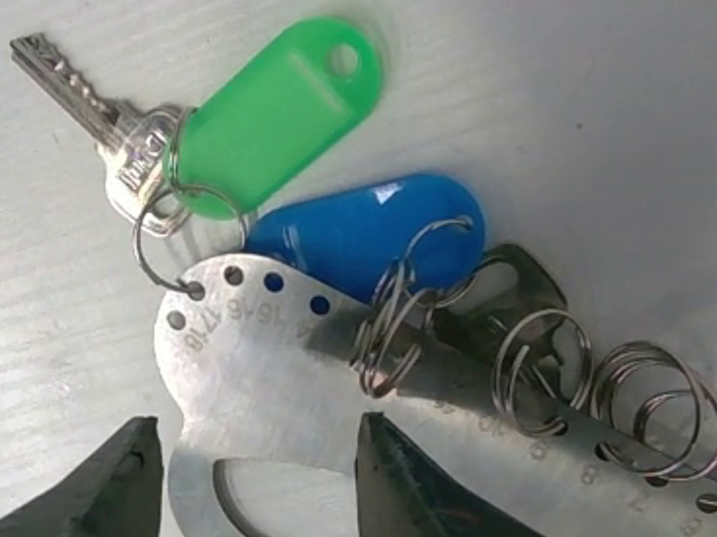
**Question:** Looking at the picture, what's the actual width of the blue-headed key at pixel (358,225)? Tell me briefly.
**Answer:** About 0.7 in, judging by the image.

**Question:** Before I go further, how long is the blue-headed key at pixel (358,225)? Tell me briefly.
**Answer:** Roughly 1.5 in at its longest.

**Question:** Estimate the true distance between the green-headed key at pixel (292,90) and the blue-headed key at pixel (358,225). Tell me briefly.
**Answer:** Estimated: 1.1 in.

